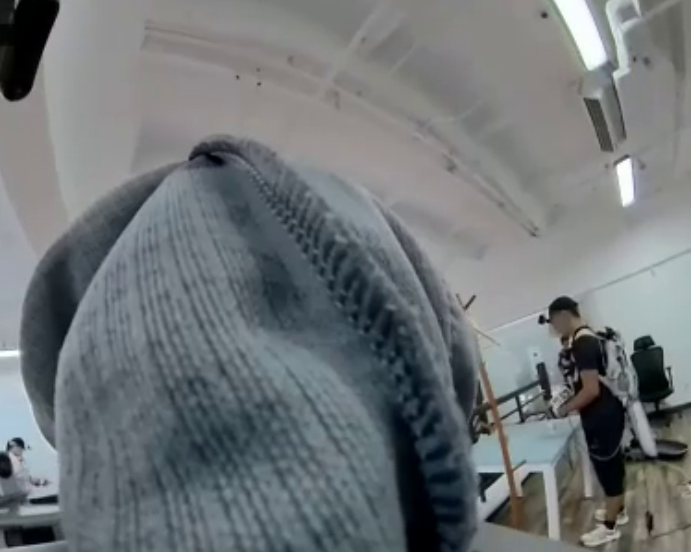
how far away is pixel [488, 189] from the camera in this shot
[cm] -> 333.8 cm
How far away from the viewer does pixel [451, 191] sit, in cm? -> 352.1 cm
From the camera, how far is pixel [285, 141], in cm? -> 244.6 cm
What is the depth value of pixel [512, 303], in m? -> 4.901 m
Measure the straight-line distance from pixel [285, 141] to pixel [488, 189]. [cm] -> 241.7 cm
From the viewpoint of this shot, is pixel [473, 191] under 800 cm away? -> yes
